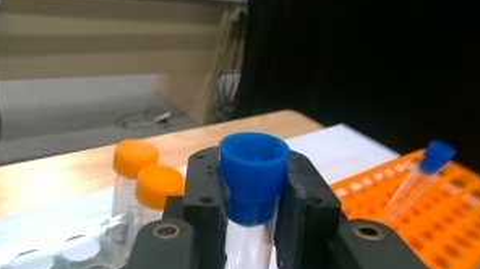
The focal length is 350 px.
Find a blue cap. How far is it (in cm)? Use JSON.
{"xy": [255, 193], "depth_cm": 9.6}
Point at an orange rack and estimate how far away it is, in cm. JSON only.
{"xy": [461, 217], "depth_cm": 32.3}
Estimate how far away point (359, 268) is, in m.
0.064
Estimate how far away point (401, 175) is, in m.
0.375
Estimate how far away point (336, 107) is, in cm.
128.3
